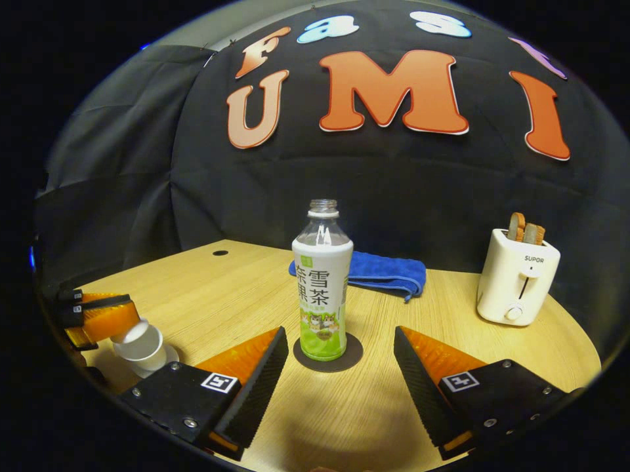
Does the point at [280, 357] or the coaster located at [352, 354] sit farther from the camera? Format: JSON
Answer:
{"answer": "coaster located at [352, 354]"}
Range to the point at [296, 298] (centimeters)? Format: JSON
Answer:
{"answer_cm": 39.6}
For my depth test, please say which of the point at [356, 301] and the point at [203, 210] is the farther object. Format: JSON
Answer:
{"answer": "point at [203, 210]"}
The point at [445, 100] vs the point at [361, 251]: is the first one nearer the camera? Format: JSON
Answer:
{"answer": true}
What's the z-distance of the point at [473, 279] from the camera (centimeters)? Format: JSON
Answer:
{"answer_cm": 39.3}
